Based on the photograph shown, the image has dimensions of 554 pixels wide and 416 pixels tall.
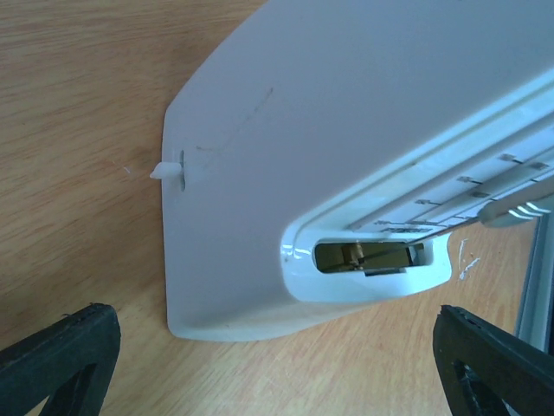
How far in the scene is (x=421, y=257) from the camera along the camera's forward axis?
0.384ft

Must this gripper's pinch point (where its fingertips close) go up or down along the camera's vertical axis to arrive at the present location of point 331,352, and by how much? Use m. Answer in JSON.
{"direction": "down", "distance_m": 0.037}

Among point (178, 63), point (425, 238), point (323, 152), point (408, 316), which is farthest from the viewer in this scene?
point (408, 316)

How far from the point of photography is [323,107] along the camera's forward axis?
0.257 feet

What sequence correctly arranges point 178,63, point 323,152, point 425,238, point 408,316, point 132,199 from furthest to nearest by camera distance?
point 408,316 > point 178,63 > point 132,199 > point 425,238 > point 323,152

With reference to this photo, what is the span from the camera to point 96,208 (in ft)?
0.40

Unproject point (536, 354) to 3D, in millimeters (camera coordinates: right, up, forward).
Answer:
(54, -30, 69)

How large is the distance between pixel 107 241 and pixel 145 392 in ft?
0.17

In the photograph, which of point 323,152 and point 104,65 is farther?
point 104,65

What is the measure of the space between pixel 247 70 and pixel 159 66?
0.08 metres

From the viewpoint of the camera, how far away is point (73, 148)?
12.4 centimetres

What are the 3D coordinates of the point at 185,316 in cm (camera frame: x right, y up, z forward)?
(-2.9, -3.6, 11.1)

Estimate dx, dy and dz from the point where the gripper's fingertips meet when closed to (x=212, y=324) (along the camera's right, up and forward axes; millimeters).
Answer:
(-20, -3, 8)

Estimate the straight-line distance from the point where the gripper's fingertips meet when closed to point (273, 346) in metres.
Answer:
0.06

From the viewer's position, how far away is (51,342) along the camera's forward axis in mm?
72

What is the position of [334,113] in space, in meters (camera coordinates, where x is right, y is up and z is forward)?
(0.014, 0.021, 0.076)

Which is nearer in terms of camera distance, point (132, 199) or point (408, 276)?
point (408, 276)

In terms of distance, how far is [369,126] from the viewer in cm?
6.9

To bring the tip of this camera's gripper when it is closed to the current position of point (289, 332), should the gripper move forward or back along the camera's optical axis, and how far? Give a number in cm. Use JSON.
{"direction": "forward", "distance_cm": 4.7}

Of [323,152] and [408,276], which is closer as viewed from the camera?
[323,152]

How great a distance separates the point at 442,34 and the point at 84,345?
3.99 inches

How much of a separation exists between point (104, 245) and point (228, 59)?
0.08 metres

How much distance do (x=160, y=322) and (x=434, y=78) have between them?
0.11 m

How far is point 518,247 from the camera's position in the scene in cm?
34.1

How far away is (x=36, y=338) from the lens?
73 mm

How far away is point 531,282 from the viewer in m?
0.34

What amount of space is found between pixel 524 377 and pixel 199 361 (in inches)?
3.99
